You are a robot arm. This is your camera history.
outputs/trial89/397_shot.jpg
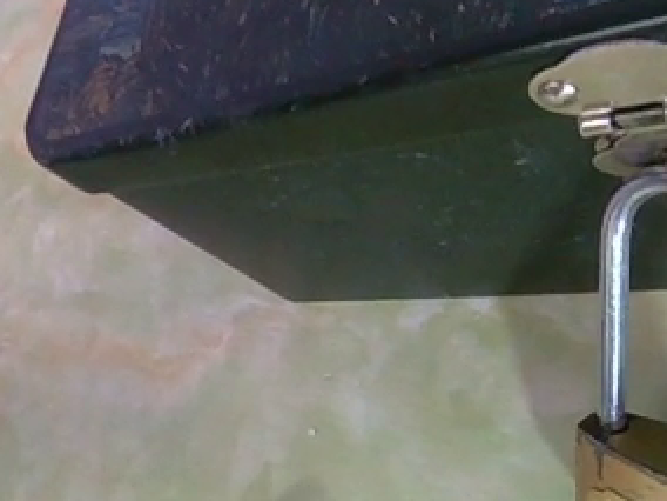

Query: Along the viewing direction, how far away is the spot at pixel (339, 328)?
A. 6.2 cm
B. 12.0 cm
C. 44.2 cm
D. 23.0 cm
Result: D
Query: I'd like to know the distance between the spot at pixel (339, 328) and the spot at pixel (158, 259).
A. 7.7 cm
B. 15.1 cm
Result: A
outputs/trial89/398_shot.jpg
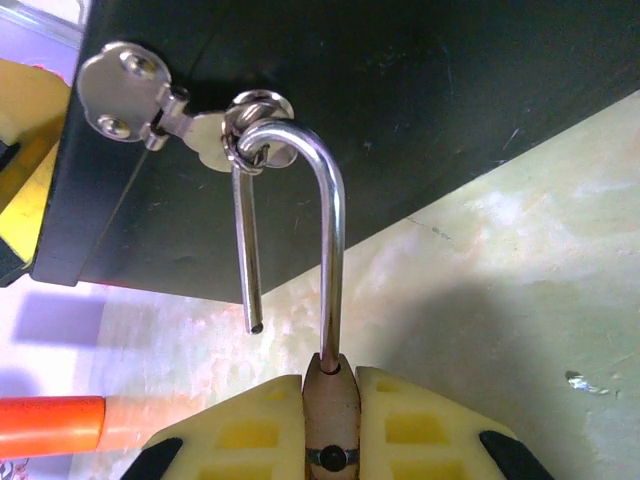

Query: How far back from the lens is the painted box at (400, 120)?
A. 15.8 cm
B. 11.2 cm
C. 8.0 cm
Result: C
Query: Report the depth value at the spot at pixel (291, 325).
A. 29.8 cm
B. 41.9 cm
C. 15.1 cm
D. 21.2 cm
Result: C
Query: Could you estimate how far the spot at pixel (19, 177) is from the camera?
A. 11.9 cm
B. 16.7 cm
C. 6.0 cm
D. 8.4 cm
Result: A
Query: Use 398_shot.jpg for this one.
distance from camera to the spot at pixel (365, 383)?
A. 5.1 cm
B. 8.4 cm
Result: B
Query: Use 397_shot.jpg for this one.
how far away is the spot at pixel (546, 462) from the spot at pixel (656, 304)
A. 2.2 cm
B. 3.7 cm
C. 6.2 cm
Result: B
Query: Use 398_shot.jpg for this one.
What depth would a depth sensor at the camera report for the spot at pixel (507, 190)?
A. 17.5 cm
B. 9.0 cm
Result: B
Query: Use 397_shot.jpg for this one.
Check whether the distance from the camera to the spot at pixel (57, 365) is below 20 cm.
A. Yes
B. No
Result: B
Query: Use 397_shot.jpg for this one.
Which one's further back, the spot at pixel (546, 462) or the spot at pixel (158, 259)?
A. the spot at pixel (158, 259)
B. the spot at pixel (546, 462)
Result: A
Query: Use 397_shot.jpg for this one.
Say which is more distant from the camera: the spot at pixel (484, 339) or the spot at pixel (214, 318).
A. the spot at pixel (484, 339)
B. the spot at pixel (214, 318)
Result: B
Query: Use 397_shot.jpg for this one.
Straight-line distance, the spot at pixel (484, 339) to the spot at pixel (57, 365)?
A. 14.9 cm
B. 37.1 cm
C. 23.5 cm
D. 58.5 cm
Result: A
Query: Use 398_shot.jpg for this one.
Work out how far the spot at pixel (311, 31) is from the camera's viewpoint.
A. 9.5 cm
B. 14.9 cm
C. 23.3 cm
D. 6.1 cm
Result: D
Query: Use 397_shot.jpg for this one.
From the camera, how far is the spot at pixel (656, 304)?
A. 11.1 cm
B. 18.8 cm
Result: B
